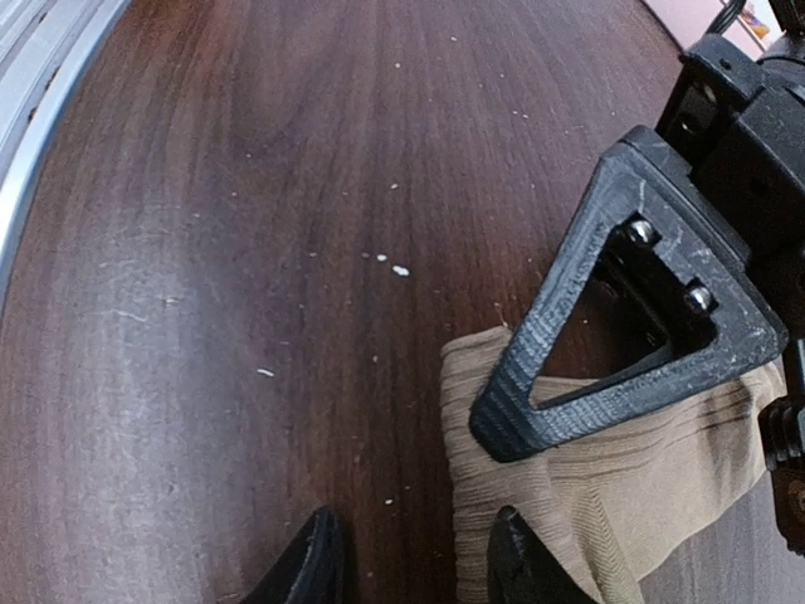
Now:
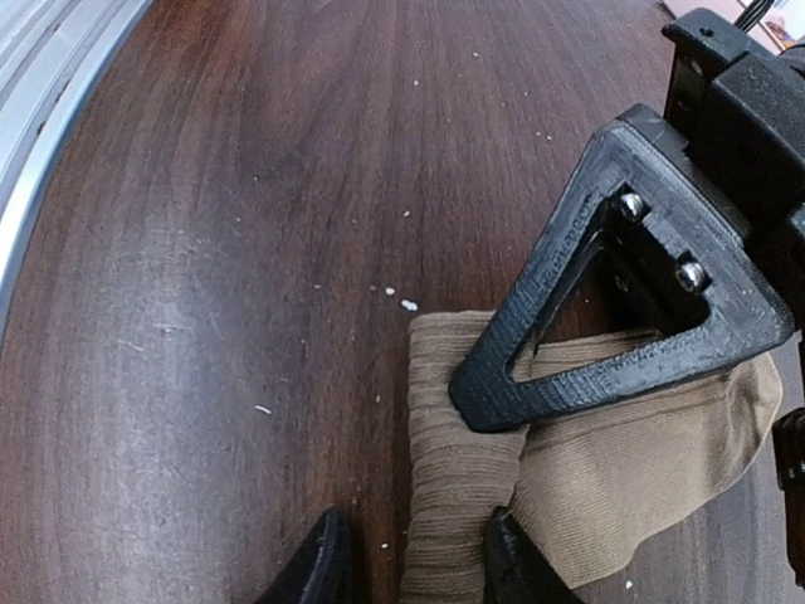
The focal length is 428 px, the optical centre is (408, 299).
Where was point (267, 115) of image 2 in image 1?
[257, 96]
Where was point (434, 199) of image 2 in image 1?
[419, 173]
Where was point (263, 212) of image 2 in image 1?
[258, 186]
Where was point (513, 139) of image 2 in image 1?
[492, 117]
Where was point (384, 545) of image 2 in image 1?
[388, 501]
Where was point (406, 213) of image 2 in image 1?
[394, 185]
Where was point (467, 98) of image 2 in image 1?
[446, 80]
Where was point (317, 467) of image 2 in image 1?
[320, 426]
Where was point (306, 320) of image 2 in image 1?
[303, 286]
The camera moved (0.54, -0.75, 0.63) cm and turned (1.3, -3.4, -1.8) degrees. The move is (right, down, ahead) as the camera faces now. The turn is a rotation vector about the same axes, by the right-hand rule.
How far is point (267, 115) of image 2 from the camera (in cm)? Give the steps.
Same point in image 1: (257, 96)
Lens distortion: too large to triangulate
Estimated depth ~ 13.9 cm
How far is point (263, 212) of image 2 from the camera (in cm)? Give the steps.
Same point in image 1: (258, 186)
Lens distortion: too large to triangulate
Estimated depth ~ 12.4 cm
